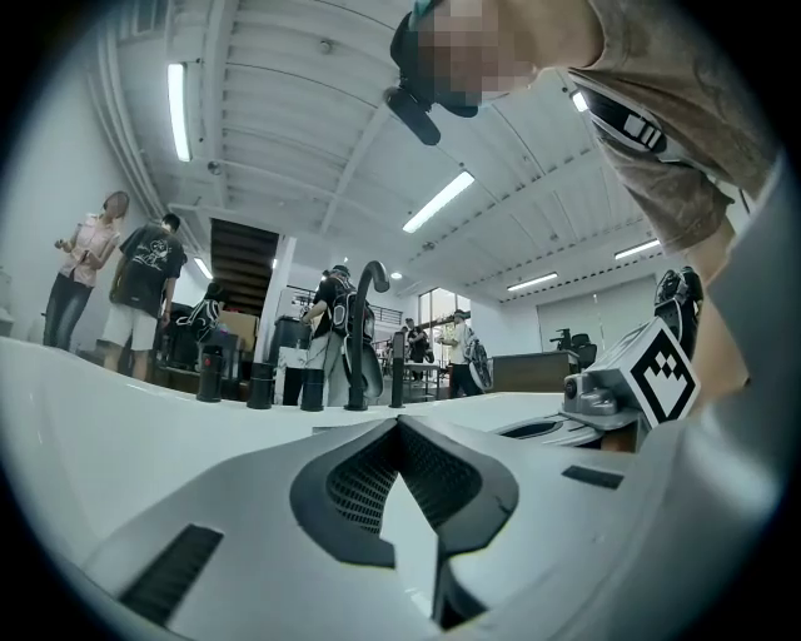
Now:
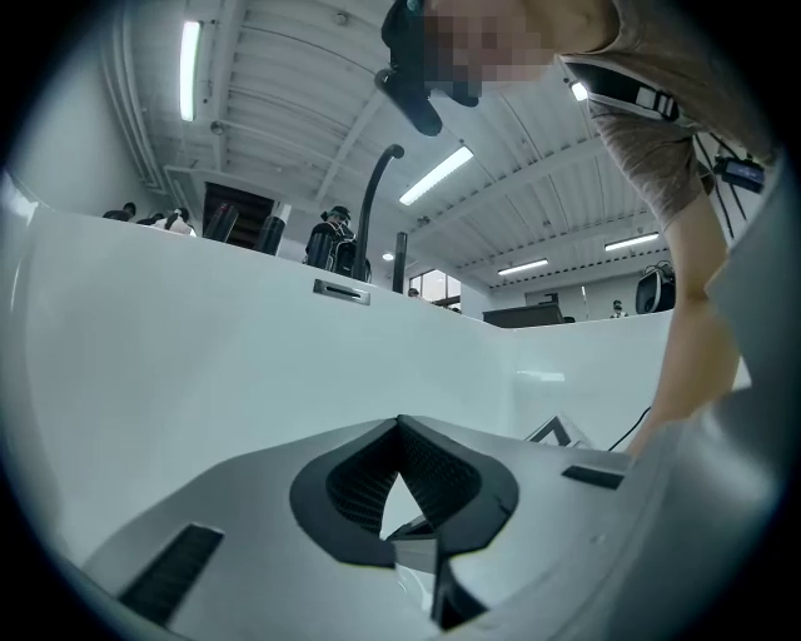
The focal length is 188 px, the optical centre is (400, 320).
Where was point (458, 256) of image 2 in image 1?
[466, 275]
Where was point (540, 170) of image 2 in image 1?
[543, 186]
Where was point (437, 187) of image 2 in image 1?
[440, 211]
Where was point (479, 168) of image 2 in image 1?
[482, 190]
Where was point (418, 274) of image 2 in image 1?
[427, 291]
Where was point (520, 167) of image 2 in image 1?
[523, 184]
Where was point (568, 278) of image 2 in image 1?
[579, 287]
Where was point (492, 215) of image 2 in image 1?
[497, 234]
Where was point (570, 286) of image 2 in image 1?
[581, 295]
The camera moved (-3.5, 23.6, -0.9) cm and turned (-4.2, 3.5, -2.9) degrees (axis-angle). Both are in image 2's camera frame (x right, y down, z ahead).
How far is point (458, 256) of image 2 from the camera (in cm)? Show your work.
Match in image 1: (466, 275)
Lens distortion: small
With the camera's turn undone = (466, 275) rotated by (4.2, -3.5, 2.9) degrees = (457, 264)
Disparity in y = 264 - 256 = 8 px, too small to triangulate
Estimated depth ≈ 444.1 cm
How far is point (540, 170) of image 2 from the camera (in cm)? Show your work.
Match in image 1: (543, 186)
Lens distortion: too large to triangulate
Estimated depth ≈ 170.1 cm
